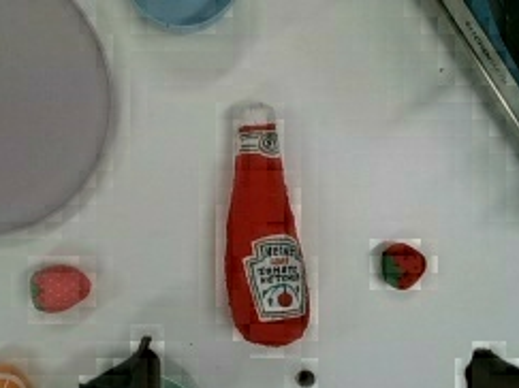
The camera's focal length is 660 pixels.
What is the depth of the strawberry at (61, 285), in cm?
57.8
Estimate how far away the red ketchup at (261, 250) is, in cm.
56.7
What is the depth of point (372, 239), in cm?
60.8
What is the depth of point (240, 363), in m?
0.601
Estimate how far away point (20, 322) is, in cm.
59.6
